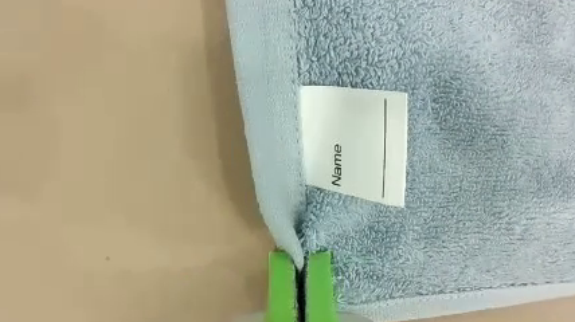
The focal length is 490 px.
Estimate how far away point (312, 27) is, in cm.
13.5
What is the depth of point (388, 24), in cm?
13.6
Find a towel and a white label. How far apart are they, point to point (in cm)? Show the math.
Towel: at (513, 18), depth ≈ 13.6 cm
White label: at (355, 145), depth ≈ 14.2 cm
Gap across the image ≈ 6.3 cm
Depth gap = 14.2 - 13.6 = 0.6 cm
Distance = √(gap across the image² + depth gap²) = √(6.3² + 0.6²) = 6.3 cm
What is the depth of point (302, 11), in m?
0.13
